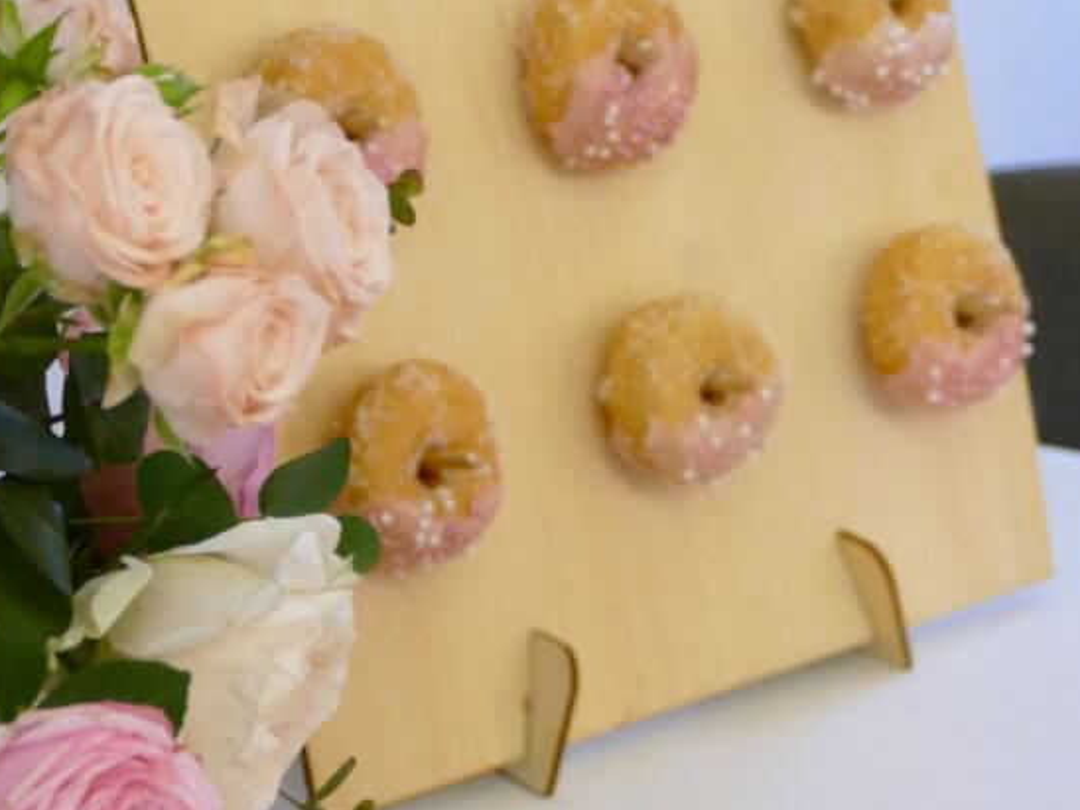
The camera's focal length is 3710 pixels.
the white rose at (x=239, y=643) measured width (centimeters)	5.8
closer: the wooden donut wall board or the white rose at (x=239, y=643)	white rose
